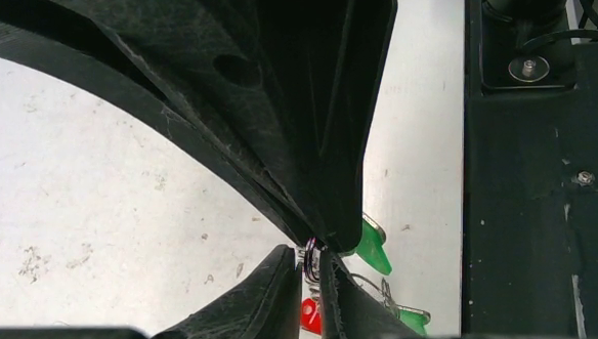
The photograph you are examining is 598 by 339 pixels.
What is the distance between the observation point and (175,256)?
0.347 m

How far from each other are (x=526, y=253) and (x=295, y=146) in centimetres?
23.4

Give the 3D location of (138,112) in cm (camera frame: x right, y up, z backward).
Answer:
(-3.7, 1.3, -10.5)

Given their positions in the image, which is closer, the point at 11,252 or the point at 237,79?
the point at 237,79

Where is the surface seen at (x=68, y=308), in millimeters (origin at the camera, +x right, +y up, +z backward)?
(-180, -109, -346)

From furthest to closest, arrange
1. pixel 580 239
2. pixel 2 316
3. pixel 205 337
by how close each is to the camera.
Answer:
pixel 2 316 > pixel 580 239 > pixel 205 337

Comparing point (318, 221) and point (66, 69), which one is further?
point (318, 221)

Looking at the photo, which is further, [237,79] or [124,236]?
[124,236]

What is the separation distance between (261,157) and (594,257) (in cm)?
25.5

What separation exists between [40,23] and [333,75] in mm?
64

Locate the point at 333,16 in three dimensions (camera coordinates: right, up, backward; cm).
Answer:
(0.8, 3.6, -10.9)

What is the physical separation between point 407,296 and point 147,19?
25.3cm

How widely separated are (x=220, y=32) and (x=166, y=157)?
35.7cm

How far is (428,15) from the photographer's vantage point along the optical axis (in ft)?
1.406

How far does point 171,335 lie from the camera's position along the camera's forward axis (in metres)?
0.075

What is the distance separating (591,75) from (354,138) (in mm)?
305

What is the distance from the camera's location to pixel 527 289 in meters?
0.262

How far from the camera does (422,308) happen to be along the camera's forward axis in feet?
0.897

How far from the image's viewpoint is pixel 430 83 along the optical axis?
38.0 cm

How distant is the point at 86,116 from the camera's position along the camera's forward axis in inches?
18.88

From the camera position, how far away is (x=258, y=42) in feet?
0.265

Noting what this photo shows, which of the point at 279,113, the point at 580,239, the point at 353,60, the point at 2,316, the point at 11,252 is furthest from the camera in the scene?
the point at 11,252

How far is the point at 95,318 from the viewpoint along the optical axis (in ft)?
1.097
